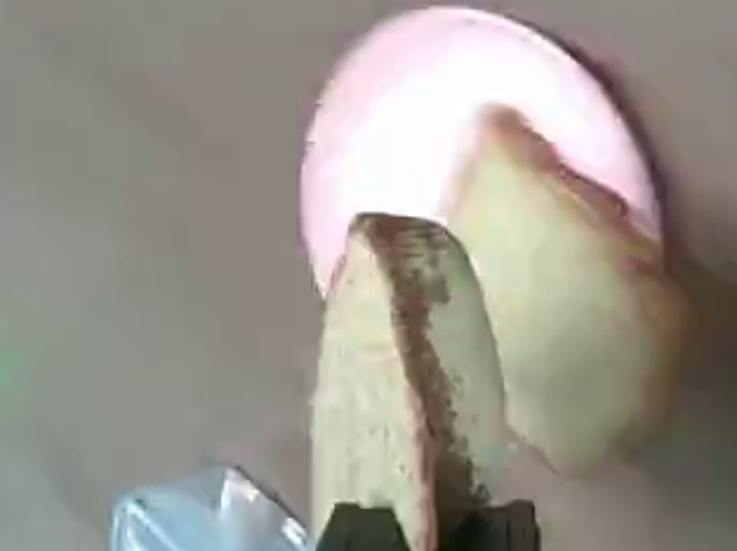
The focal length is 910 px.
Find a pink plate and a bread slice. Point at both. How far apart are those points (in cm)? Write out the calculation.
Pink plate: at (403, 100), depth ≈ 44.0 cm
Bread slice: at (587, 307), depth ≈ 35.8 cm
Gap across the image ≈ 12.5 cm
Depth gap = 44.0 - 35.8 = 8.2 cm
Total distance = sqrt(gap across the image^2 + depth gap^2) = sqrt(12.5^2 + 8.2^2) = 14.9 cm
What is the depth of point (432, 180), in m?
0.448
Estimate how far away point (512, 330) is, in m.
0.390
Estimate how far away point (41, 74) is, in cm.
66.4
